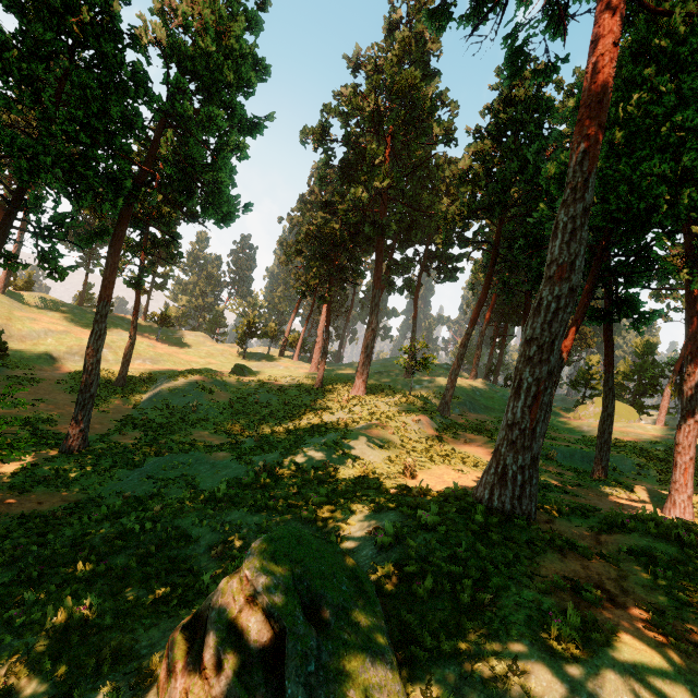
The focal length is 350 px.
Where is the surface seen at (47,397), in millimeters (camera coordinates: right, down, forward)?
(-20994, 3379, 24297)

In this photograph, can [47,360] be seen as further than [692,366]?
Yes

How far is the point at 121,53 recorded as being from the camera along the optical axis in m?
16.6

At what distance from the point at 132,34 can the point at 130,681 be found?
953 inches

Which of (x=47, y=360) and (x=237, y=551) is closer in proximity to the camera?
(x=237, y=551)

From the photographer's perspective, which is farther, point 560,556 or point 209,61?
point 209,61

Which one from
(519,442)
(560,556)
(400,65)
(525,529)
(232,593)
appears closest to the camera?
(232,593)

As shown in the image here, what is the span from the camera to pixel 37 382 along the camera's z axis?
26.4 metres

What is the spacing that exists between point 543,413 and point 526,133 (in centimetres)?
3095

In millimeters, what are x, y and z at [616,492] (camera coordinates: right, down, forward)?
(12383, 6633, 16141)

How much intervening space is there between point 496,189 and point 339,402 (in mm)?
20444

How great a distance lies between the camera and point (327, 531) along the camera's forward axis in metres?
9.77

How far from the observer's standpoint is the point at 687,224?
14.4m

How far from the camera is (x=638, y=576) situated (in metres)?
7.48

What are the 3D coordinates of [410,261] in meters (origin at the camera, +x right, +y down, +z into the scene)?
(8.62, -12.28, 48.81)

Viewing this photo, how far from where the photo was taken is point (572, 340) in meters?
16.8

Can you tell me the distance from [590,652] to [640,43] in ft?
70.0

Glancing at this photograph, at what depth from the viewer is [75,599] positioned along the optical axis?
8.38 metres

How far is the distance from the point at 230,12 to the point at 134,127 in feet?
31.2

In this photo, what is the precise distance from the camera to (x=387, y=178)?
2897 centimetres

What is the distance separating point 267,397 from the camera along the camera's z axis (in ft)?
99.3

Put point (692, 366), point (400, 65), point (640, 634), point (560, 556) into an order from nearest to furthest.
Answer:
point (640, 634) → point (560, 556) → point (692, 366) → point (400, 65)

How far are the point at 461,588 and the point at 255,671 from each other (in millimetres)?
3979
